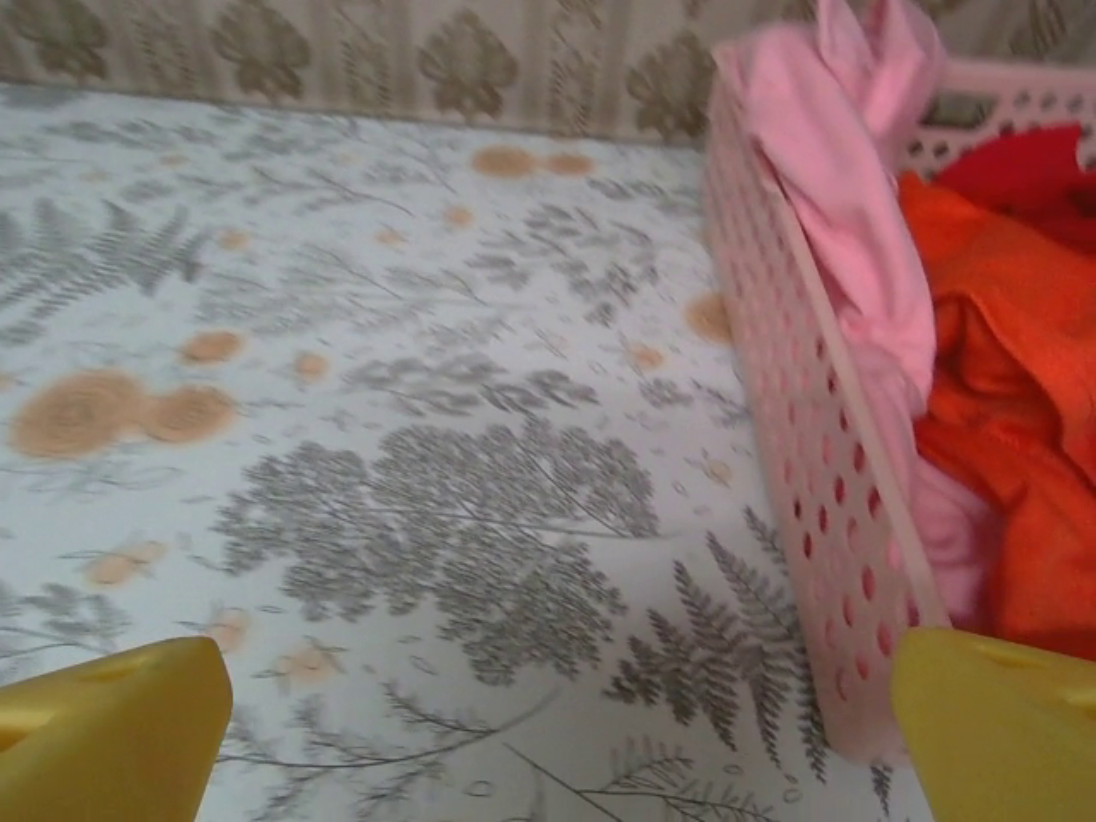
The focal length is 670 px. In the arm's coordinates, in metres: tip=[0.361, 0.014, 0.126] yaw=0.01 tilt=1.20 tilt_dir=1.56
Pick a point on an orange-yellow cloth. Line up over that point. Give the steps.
Orange-yellow cloth: pixel (1006, 427)
Going straight down, the gripper lands: below the picture
Offset right in the picture ≈ 0.152 m
Offset up in the picture ≈ 0.107 m
Picture right, in the arm's axes = (cos(yaw), sin(yaw)) = (cos(0.01), sin(0.01)) = (1.000, 0.010)
Picture up, in the arm's axes = (-sin(yaw), cos(yaw)) = (-0.010, 1.000)
Move = offset right * picture right + offset up * picture up = 0.152 * (1.000, 0.010) + 0.107 * (-0.010, 1.000) = (0.151, 0.109) m
Target = tip + move = (0.361, 0.014) + (0.151, 0.109) = (0.512, 0.123) m
Length of the move = sqrt(0.151^2 + 0.109^2) = 0.186 m
Lined up before moving (within 0.02 m)? 0.186 >= 0.02, so no
